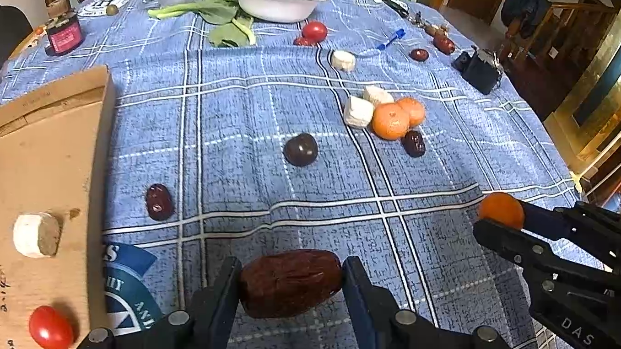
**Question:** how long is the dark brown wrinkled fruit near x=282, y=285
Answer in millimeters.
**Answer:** About 39 millimeters, I think.

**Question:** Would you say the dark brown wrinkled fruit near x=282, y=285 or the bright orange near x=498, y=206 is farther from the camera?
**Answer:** I think the bright orange.

